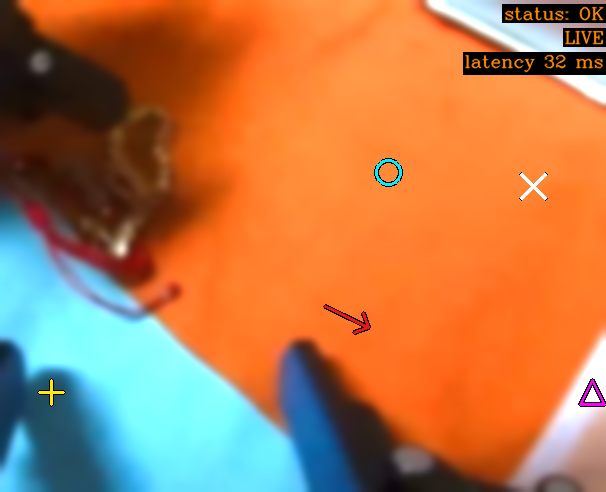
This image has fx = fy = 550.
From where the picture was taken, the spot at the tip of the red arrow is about 5.3 in away.
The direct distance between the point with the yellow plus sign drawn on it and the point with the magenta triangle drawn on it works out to 5.2 in.
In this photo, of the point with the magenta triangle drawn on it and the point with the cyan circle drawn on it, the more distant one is the point with the cyan circle drawn on it.
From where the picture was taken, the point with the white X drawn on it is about 6.0 in away.
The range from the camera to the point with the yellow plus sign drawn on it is 4.5 in.
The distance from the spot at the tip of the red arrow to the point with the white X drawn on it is 2.6 in.
